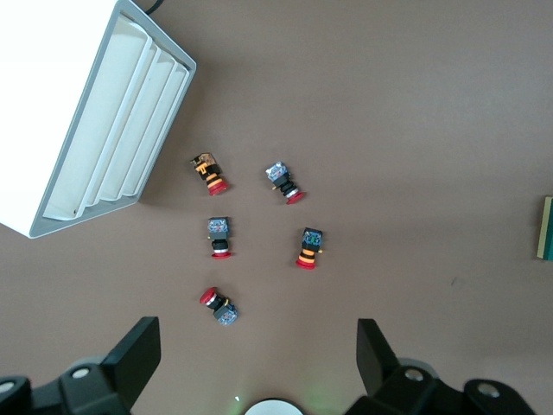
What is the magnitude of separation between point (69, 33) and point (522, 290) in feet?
2.80

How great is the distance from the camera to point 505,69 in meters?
0.60

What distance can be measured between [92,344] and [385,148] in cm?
73.1

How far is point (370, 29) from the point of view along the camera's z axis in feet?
1.95

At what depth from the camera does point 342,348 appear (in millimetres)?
705

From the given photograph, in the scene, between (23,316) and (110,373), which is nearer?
(110,373)

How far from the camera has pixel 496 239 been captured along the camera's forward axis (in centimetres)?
65.6

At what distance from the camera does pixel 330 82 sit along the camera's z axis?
2.002 ft

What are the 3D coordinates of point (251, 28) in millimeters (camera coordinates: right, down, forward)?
(-51, -326, 596)

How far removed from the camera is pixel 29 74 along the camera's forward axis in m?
0.34

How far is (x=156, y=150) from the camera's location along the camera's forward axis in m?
0.62

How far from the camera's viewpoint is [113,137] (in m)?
0.46

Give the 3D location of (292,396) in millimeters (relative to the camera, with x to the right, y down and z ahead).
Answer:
(29, 404, 727)

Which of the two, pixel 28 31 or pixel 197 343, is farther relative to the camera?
pixel 197 343

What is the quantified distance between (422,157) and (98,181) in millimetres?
555

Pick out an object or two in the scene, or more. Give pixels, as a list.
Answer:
- load switch [546, 229]

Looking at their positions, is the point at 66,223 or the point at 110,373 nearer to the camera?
the point at 110,373

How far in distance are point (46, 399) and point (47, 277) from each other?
28.51 inches
